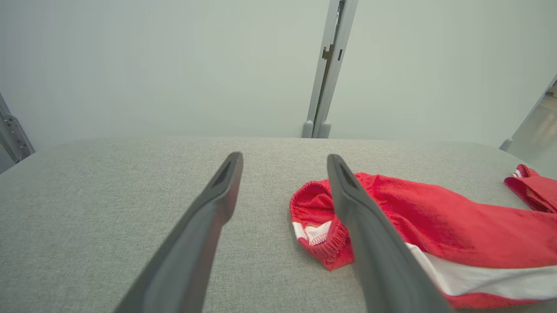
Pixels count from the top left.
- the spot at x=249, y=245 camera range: 8.6 in
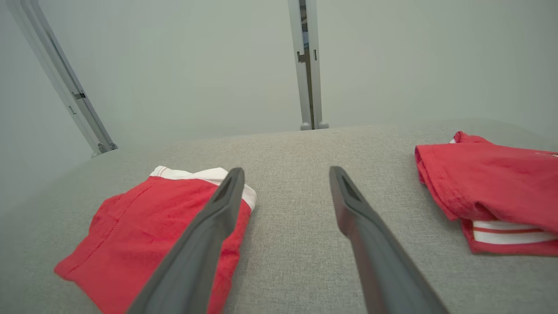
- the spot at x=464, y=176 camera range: 9.1 in
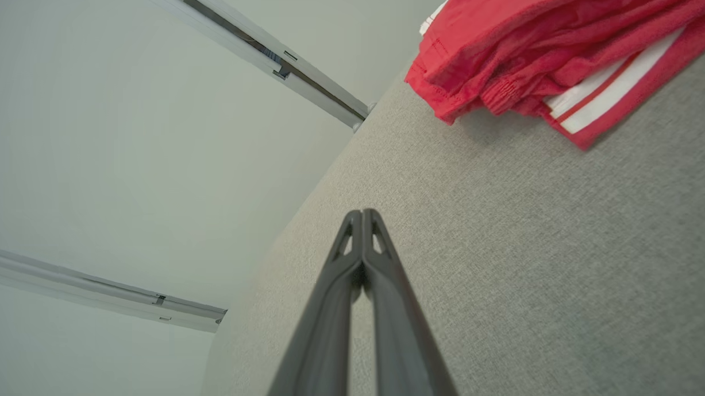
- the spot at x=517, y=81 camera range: 6.8 in
